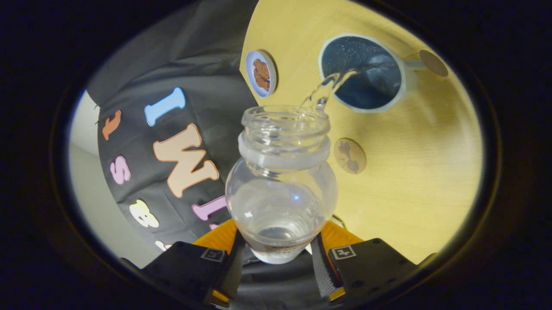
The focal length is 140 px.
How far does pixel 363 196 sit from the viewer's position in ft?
1.00

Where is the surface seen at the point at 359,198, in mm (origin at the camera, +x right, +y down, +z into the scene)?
(213, 115, 320)

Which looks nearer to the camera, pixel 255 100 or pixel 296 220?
pixel 296 220

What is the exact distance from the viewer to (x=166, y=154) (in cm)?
59.5

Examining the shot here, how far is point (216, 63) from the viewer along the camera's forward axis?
60.8 centimetres

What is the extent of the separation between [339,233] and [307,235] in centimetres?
3.9

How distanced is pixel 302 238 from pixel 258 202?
1.55 inches

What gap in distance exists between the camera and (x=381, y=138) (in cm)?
20.0

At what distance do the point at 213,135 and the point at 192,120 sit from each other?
166 millimetres

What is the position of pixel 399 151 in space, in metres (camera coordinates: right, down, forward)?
(0.202, -0.018, 0.173)

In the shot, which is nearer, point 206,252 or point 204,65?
point 206,252

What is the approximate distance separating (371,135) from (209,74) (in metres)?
0.90

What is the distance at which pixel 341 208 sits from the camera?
16.39 inches

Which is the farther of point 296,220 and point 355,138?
point 355,138

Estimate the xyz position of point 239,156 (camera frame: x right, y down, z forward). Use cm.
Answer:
(-20.9, -2.2, 71.4)

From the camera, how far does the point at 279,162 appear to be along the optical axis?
6.5 cm

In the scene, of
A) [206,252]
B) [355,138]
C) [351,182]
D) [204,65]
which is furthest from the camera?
[204,65]

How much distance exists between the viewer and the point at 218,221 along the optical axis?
0.69 metres

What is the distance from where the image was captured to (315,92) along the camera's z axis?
0.28 meters

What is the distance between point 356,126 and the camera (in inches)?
9.34

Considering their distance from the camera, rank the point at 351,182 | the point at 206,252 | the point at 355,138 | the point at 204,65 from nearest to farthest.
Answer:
the point at 206,252 → the point at 355,138 → the point at 351,182 → the point at 204,65

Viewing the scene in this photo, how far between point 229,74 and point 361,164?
843 millimetres
